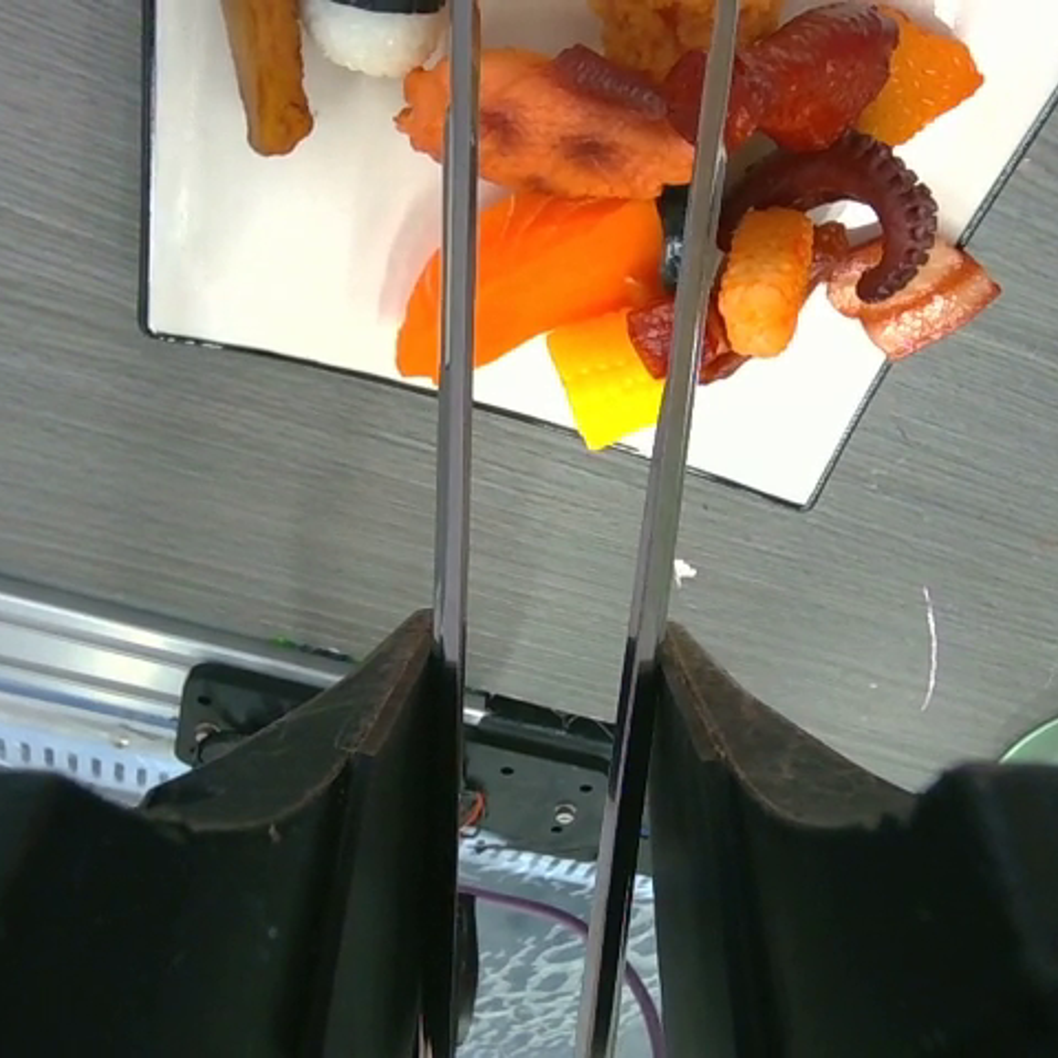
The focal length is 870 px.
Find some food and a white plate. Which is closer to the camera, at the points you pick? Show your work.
Food: at (270, 100), depth ≈ 19.2 cm
White plate: at (294, 254), depth ≈ 23.3 cm
Depths: 19.2 < 23.3
Answer: food
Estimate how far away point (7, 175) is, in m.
0.241
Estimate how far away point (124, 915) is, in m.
0.041
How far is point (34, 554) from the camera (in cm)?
33.7
